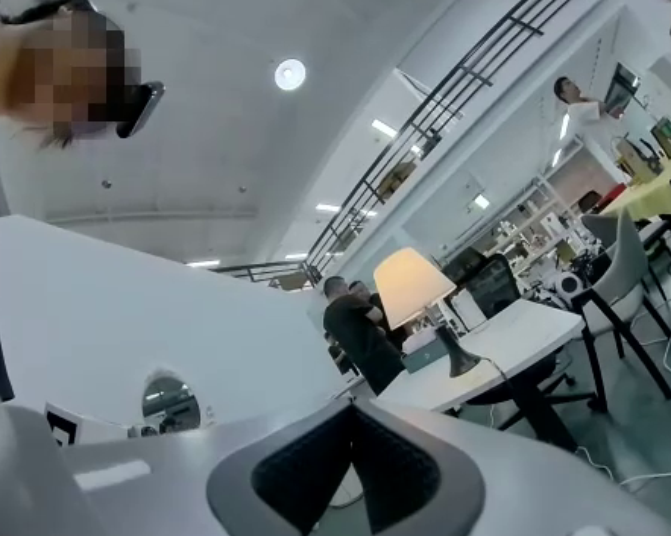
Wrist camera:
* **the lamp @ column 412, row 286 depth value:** 54 centimetres
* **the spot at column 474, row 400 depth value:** 91 centimetres
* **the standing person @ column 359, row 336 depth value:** 164 centimetres
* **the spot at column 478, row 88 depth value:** 261 centimetres
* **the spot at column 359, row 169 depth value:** 584 centimetres
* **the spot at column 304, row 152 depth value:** 492 centimetres
